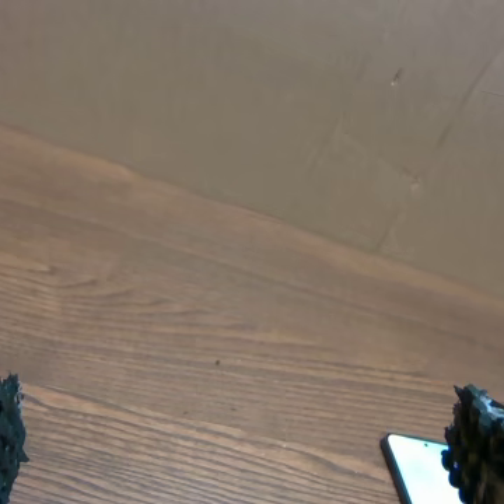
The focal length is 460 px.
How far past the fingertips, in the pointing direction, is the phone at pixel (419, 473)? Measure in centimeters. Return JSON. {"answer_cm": 15}
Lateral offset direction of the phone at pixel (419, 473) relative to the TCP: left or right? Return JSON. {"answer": "right"}
